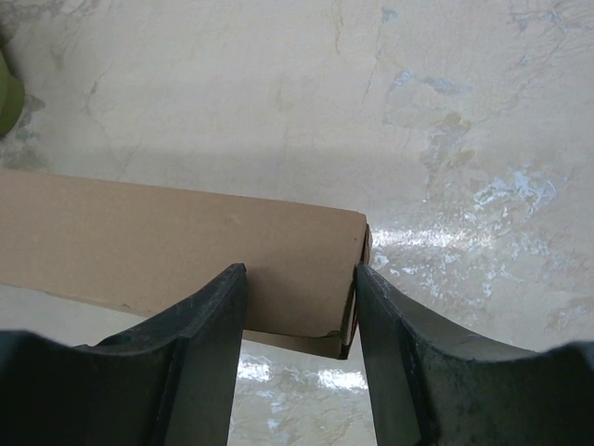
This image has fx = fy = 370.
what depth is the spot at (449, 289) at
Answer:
32.1 cm or so.
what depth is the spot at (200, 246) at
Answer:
16.4 cm or so.
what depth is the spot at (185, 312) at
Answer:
9.3 cm or so.
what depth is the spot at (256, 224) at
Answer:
16.3 cm or so.
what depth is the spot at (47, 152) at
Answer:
41.5 cm or so.
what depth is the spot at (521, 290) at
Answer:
31.0 cm or so.
